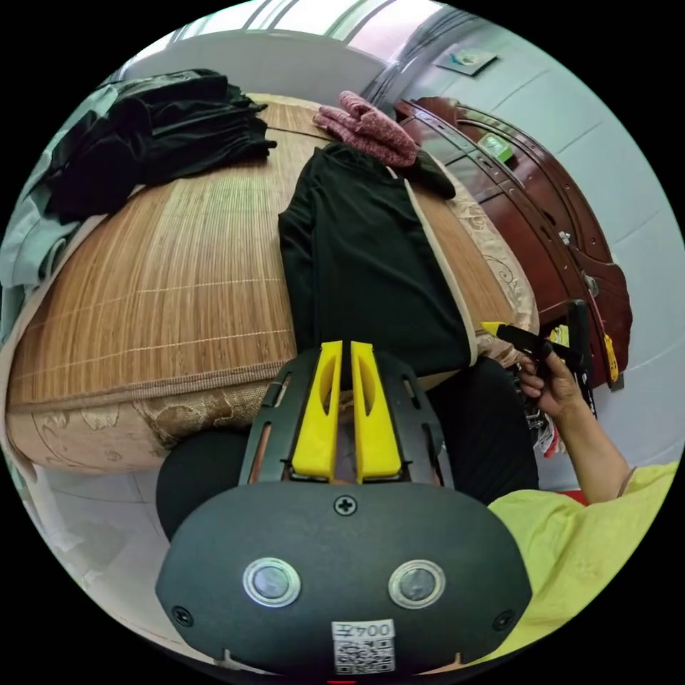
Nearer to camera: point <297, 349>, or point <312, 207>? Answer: point <297, 349>
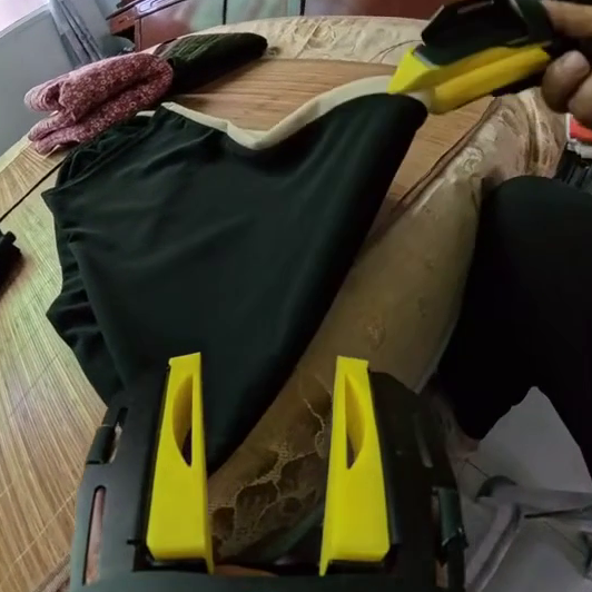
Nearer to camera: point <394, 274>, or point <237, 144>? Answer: point <394, 274>
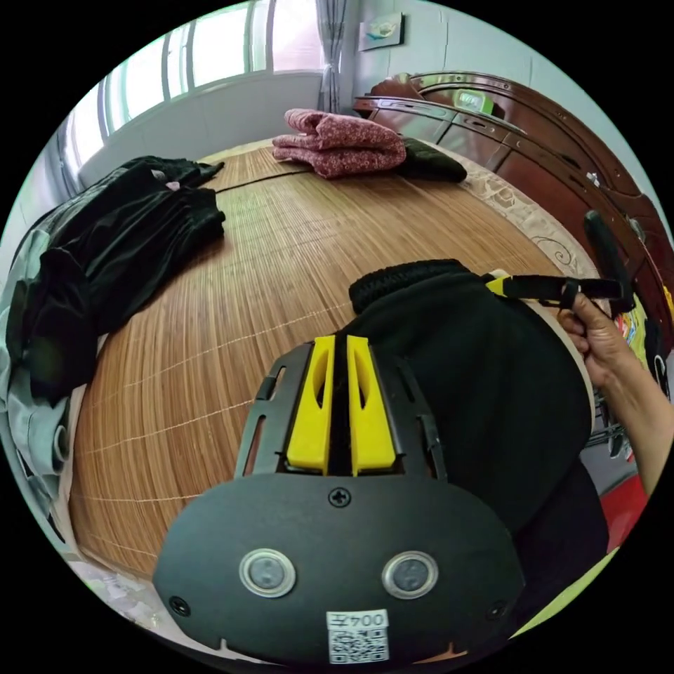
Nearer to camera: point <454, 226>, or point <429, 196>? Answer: point <454, 226>
